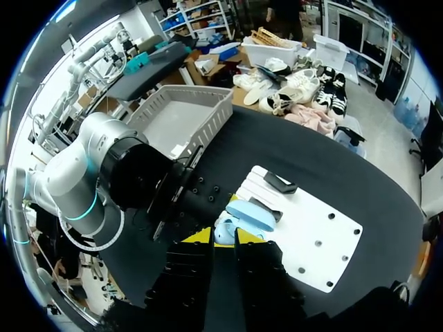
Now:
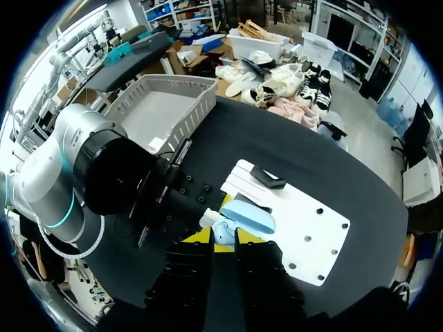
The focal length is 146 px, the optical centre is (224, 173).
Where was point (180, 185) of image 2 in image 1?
[193, 186]
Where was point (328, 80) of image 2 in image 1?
[343, 84]
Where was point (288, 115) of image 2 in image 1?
[304, 122]
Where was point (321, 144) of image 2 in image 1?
[335, 149]
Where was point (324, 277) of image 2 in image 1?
[333, 284]
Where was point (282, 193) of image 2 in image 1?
[294, 198]
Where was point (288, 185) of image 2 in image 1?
[299, 189]
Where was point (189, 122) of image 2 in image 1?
[207, 130]
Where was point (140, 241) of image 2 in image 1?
[155, 235]
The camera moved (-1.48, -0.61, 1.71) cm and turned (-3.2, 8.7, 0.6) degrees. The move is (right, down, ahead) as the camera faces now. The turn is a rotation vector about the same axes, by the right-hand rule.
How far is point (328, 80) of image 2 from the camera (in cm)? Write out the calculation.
In image 1: (343, 84)
Lens distortion: too large to triangulate
Depth by eye ≈ 65.9 cm
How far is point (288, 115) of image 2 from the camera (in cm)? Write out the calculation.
In image 1: (304, 122)
Lens distortion: too large to triangulate
Depth by eye ≈ 55.1 cm
